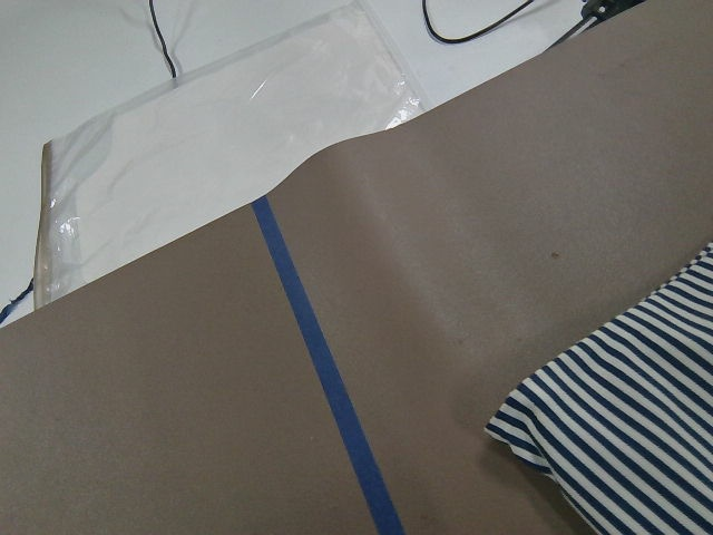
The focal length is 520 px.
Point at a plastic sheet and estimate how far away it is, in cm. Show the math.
Pixel: (159, 166)
Opposite edges: (40, 225), (389, 51)
Size in pixels = sqrt((389 - 40)^2 + (225 - 51)^2) = 390 px
True size ≈ 36.9 cm
Distance = focal length * true size / size in pixels = 520 * 36.9 / 390 = 49.2 cm
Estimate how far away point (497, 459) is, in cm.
21.2
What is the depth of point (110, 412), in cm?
26.7
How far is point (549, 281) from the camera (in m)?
0.24
